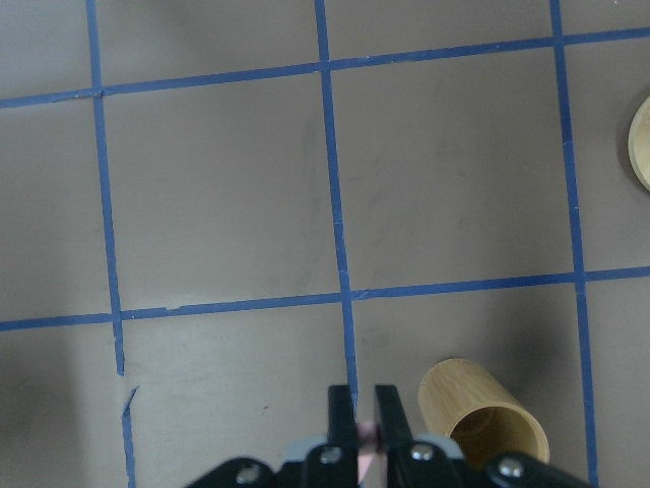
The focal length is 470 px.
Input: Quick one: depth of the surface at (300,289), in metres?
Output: 0.492 m
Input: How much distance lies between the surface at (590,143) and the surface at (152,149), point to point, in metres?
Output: 0.448 m
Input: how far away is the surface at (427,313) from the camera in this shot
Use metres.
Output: 0.485 m
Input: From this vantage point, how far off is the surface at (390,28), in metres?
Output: 0.481 m
